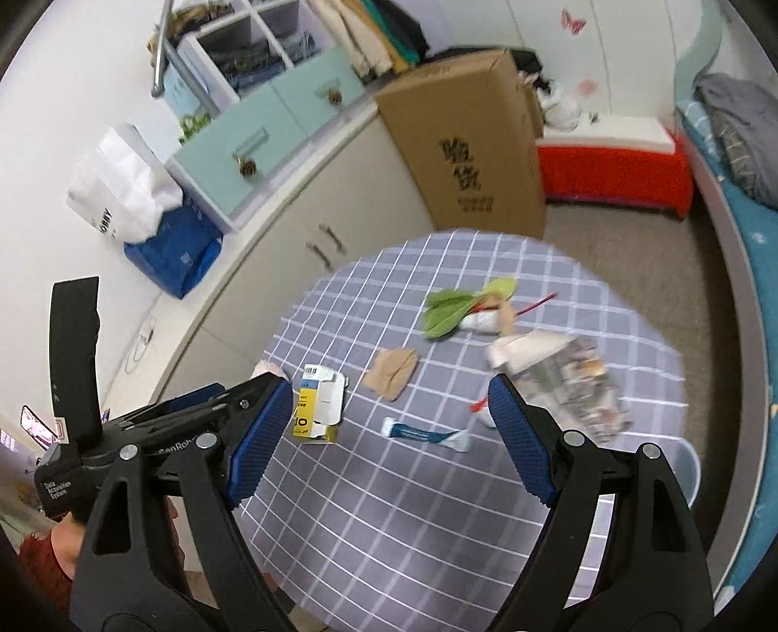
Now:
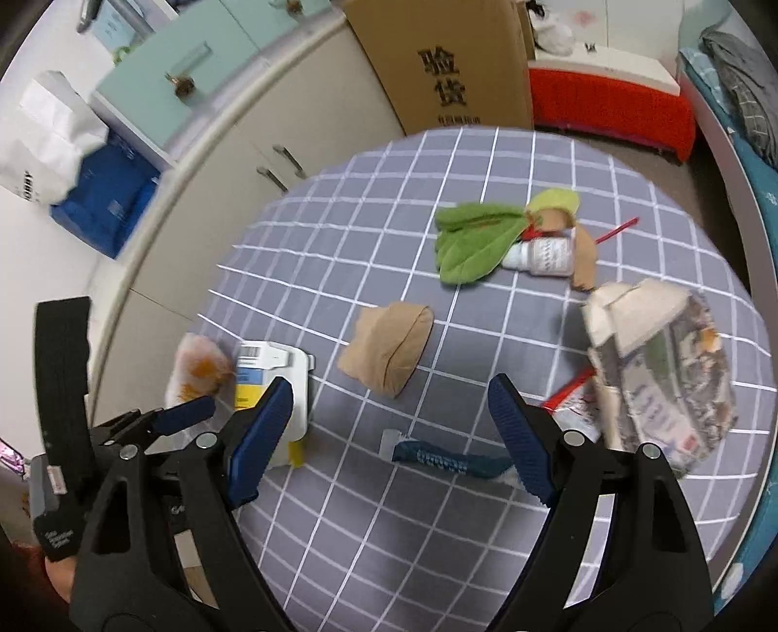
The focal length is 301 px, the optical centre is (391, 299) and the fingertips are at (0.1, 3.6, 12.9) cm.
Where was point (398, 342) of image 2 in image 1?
[396, 369]
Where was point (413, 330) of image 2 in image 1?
[406, 362]
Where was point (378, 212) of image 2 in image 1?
[394, 293]
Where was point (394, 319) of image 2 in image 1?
[395, 356]
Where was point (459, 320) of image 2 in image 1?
[433, 358]
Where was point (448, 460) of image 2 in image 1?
[420, 434]
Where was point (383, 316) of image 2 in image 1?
[390, 355]
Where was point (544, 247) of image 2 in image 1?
[482, 316]
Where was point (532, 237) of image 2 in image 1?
[478, 310]
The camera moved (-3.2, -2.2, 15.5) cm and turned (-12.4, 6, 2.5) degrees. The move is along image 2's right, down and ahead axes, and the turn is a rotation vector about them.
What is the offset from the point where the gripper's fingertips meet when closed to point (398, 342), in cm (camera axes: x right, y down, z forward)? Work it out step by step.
Same point in image 1: (396, 369)
Lens distortion: small
With the camera's turn undone = (396, 369) rotated by (12.4, -6, -2.5) degrees = (366, 303)
Shift in y = 303 - 342 = -39 px
Pixels from centre = 303 - 299 = 4 px
Depth = (focal length · move down - pixels from centre · move ahead) / shift = (301 · (-2.2) - 4 · 15.5) / (-39) = (-662.2 - 62) / (-39) = -724.2 / (-39) = 18.6 cm
Right of the camera = (x - centre x) · depth / focal length = (398 - 391) · 18.6 / 301 = 0.4 cm
Down from the camera = (y - centre y) · depth / focal length = (342 - 299) · 18.6 / 301 = 2.7 cm
Offset = (right, down, depth) - fingertips = (0.4, 2.7, 18.6) - (0.1, 3.6, 12.9) = (0.3, -0.9, 5.7) cm
If I closed now, would that point be between the fingertips? no
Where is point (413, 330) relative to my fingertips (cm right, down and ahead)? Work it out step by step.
Same point in image 1: (406, 362)
Lens distortion: small
With the camera's turn undone = (406, 362) rotated by (12.4, -6, -2.5) degrees = (376, 296)
Shift in x = 376 - 413 = -37 px
Pixels from centre = 376 - 391 = -15 px
Depth = (focal length · move right - pixels from centre · move ahead) / shift = (301 · (-3.2) - (-15) · 15.5) / (-37) = (-963.2 - (-232.5)) / (-37) = -730.7 / (-37) = 19.7 cm
Right of the camera = (x - centre x) · depth / focal length = (413 - 391) · 19.7 / 301 = 1.4 cm
Down from the camera = (y - centre y) · depth / focal length = (330 - 299) · 19.7 / 301 = 2.0 cm
Offset = (right, down, depth) - fingertips = (1.4, 2.0, 19.7) - (0.1, 3.6, 12.9) = (1.3, -1.6, 6.8) cm
If I closed now, would that point be between the fingertips? no
